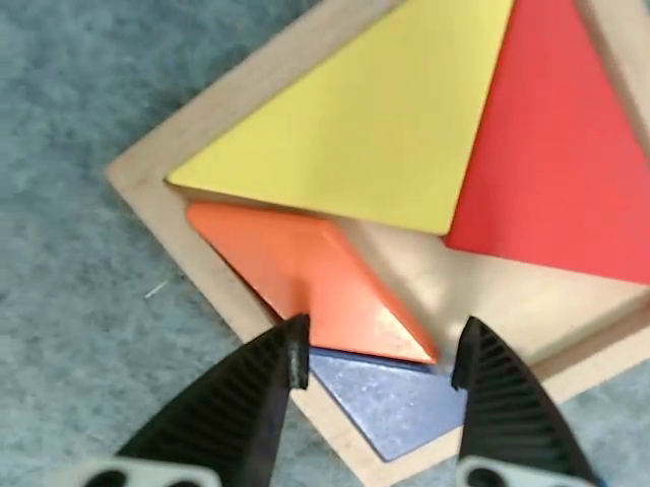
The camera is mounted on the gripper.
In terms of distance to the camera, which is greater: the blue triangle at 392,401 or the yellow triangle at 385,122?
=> the blue triangle
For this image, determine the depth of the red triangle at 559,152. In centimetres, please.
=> 10.6 cm
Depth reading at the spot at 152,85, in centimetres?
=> 11.0 cm
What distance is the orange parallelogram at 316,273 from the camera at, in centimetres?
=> 11.6 cm
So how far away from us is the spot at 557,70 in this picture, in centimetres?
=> 10.0 cm
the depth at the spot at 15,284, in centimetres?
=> 12.6 cm
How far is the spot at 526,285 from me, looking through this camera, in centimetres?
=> 12.4 cm
